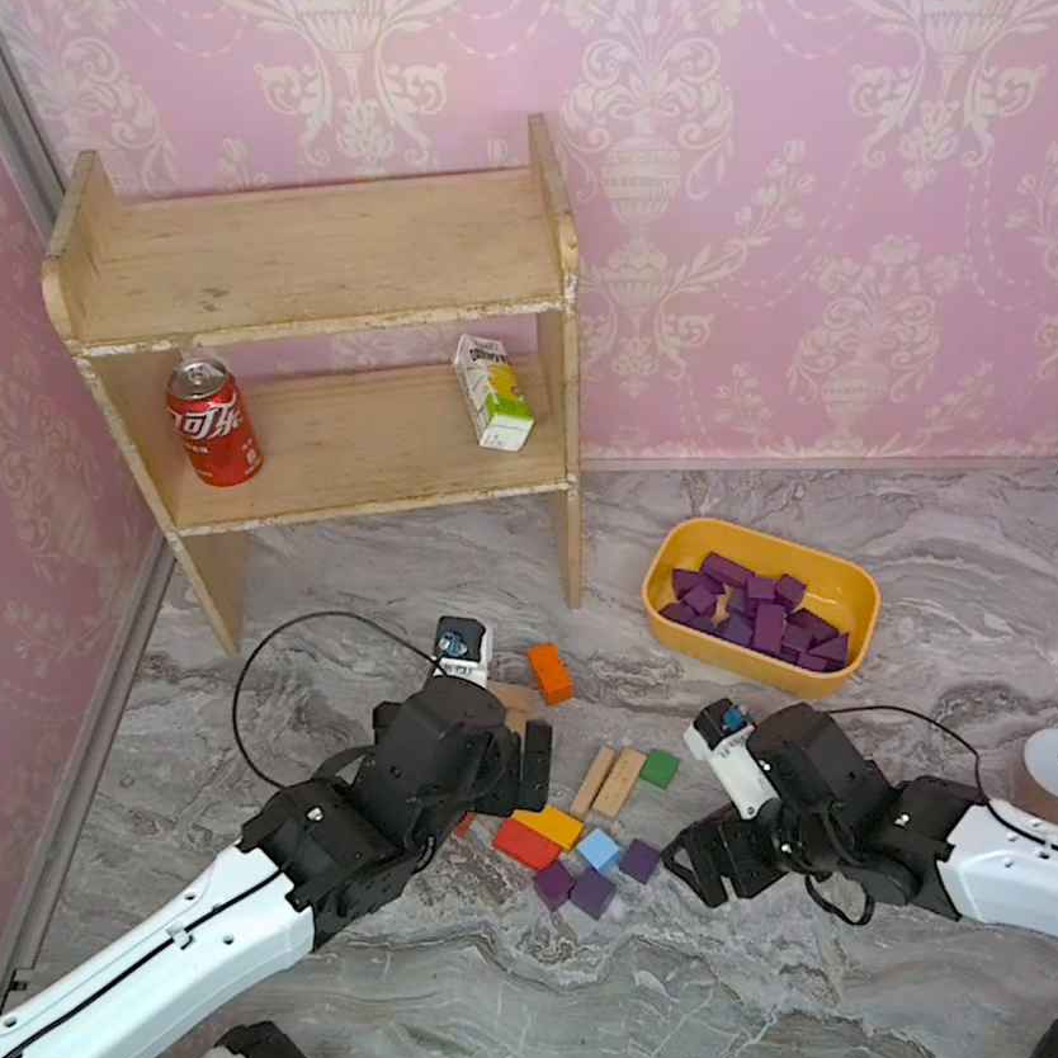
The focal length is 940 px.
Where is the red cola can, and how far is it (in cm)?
(207, 410), 83.9 cm
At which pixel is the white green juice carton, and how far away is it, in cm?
(500, 416), 90.6 cm
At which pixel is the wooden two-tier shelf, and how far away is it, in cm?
(292, 355), 113.3 cm
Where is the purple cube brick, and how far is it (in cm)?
(591, 892), 86.2 cm
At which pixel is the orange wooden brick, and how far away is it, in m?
(556, 686), 0.999 m
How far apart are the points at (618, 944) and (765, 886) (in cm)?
17.7
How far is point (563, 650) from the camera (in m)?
1.059
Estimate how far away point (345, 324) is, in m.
0.744
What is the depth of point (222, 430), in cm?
85.7
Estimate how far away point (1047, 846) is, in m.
0.552
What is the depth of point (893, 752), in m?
0.974
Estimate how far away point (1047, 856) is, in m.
0.547
